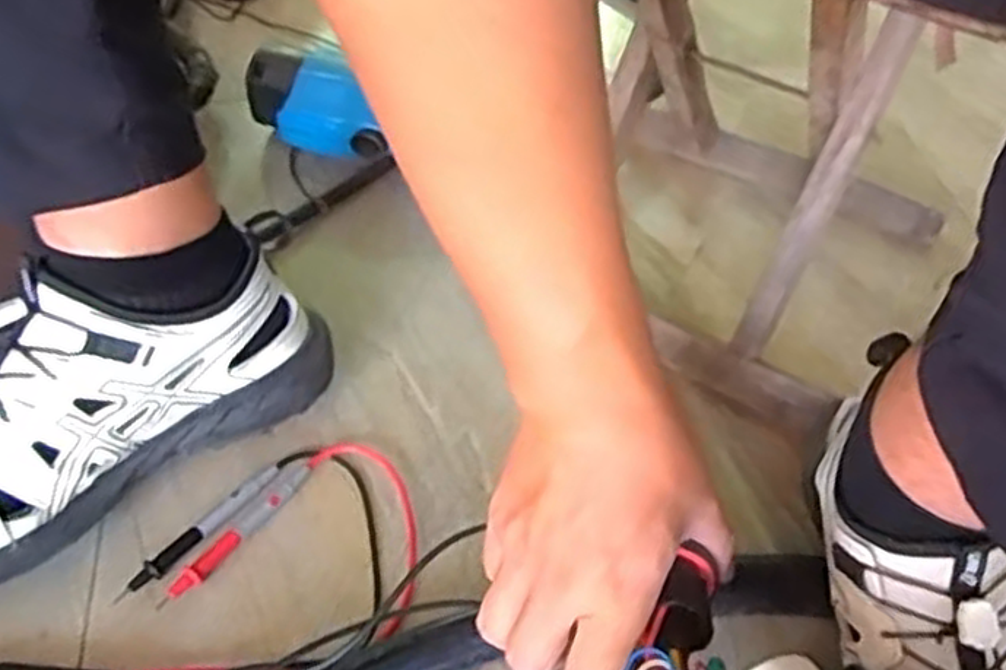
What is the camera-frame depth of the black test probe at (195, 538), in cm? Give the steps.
Opposite edges: (116, 600), (280, 466)
Actual span across the view: about 11.5 cm
Span in the image = sqrt((280 - 116)^2 + (600 - 466)^2) = 212 px
Focal length: about 960 px
Depth = focal length * actual span / span in the image = 960 * 11.5 / 212 = 52.1 cm
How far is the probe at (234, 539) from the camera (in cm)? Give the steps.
Opposite edges: (161, 602), (308, 463)
Actual span across the view: about 10.9 cm
Span in the image = sqrt((308 - 161)^2 + (602 - 463)^2) = 202 px
Depth = focal length * actual span / span in the image = 960 * 10.9 / 202 = 51.8 cm
